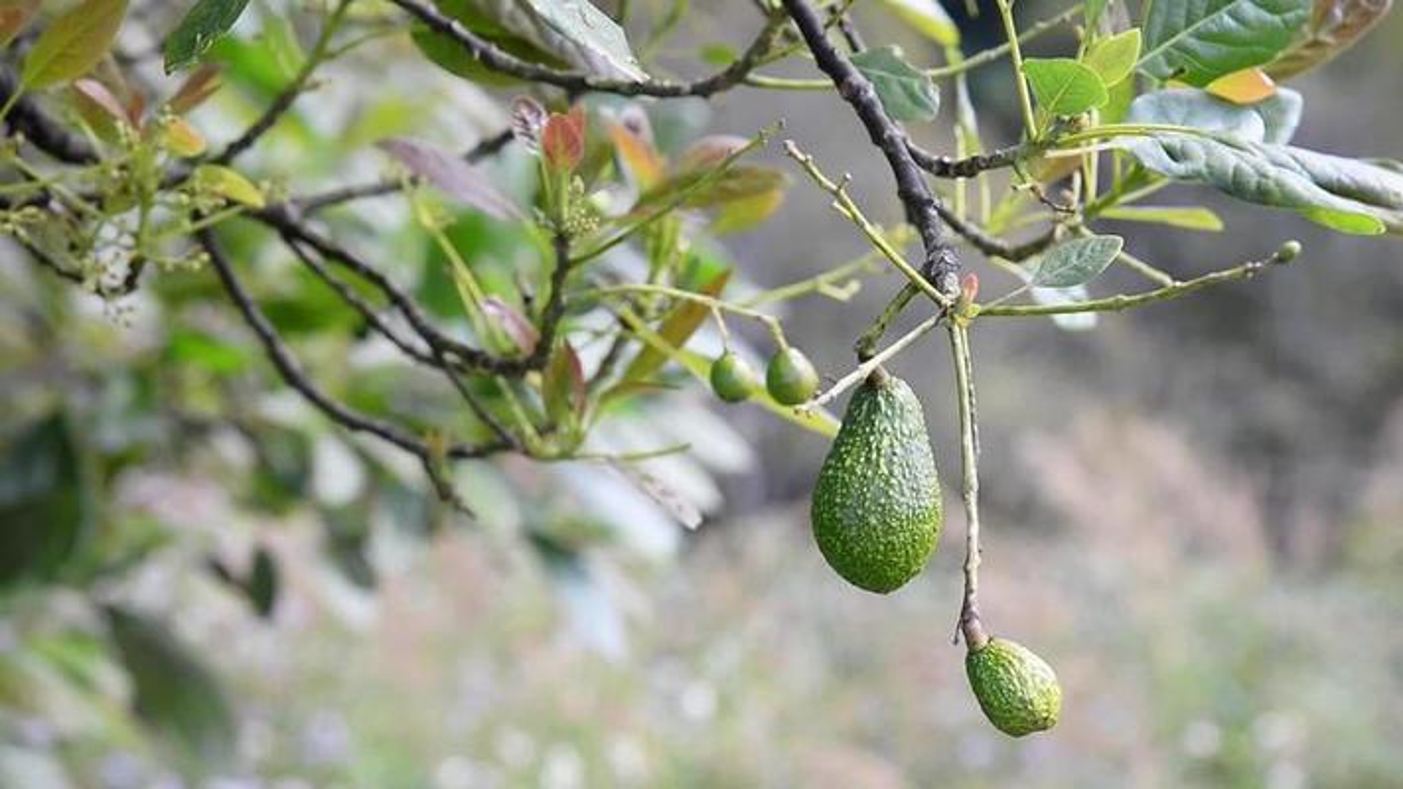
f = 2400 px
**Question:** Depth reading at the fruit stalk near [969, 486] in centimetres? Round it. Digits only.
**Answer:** 98

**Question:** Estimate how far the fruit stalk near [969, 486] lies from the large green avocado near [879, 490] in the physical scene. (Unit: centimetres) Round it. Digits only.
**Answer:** 6

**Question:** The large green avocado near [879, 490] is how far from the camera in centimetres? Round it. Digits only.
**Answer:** 103

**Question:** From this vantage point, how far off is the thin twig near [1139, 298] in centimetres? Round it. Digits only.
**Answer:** 101

